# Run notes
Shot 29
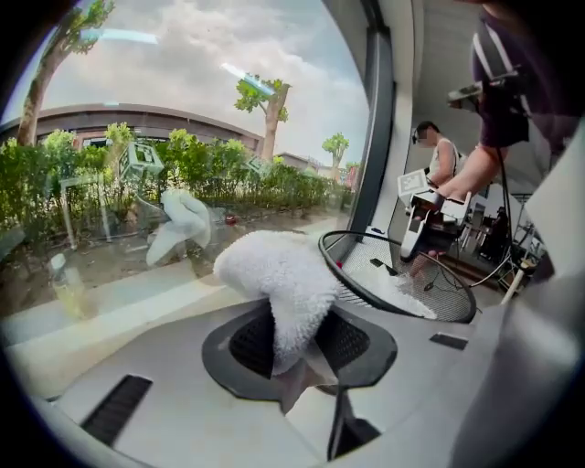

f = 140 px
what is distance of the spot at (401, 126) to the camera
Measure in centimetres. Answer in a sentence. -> Its depth is about 111.8 cm.
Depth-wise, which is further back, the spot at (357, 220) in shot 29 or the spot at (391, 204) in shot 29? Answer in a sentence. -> That's the spot at (391, 204) in shot 29.
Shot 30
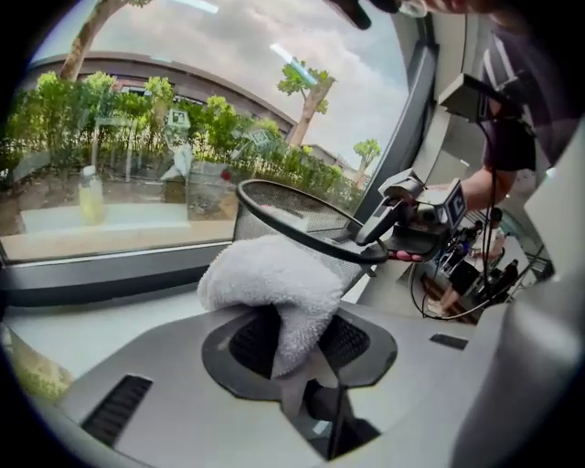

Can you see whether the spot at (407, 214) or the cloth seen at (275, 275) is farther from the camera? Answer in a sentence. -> The spot at (407, 214) is further away.
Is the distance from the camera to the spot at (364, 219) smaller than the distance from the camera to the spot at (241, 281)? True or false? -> False.
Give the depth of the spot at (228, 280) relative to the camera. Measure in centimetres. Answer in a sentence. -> Its depth is about 7.8 cm.
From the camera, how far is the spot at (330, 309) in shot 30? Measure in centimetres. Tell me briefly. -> Close to 7.9 cm.
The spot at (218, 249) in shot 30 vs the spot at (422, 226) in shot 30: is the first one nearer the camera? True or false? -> False.
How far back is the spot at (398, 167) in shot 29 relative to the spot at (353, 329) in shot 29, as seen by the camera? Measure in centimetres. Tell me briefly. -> Close to 118.1 cm.
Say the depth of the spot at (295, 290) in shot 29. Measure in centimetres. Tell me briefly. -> Estimated at 8.0 cm.
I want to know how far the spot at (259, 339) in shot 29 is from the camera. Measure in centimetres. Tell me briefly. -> Roughly 7.6 cm from the viewpoint.
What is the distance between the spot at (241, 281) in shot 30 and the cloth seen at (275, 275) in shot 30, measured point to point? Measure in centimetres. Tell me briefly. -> Looks like 2.1 cm.
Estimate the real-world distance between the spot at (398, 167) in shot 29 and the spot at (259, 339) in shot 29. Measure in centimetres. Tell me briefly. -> Just about 185.9 cm.
